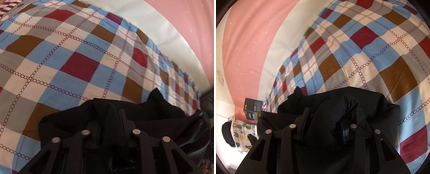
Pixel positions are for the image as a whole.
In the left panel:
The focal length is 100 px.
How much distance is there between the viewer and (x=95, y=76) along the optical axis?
0.23m

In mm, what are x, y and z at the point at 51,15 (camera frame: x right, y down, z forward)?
(-171, -217, 205)

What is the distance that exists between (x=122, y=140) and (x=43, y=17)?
1.120 ft

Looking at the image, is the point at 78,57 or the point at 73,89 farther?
the point at 78,57

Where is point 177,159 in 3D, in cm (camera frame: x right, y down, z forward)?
(5.2, 5.4, 4.4)

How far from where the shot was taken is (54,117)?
0.477 ft

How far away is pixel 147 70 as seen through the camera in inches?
13.13

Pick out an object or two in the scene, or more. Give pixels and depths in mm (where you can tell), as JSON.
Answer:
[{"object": "black garment", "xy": [151, 113]}, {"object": "checkered bedspread", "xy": [63, 49], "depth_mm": 208}]

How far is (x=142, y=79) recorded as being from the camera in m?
0.31

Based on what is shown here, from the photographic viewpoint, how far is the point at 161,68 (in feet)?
1.31

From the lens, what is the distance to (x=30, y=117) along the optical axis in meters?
0.13

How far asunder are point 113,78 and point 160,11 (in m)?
0.40

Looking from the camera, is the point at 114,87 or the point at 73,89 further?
the point at 114,87

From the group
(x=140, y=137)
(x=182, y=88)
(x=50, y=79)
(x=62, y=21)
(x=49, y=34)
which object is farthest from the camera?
(x=182, y=88)

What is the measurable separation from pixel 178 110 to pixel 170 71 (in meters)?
0.29

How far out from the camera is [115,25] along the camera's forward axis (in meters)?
0.33

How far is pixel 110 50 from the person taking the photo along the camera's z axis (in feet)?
0.91

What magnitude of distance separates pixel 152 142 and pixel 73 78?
18.4 centimetres
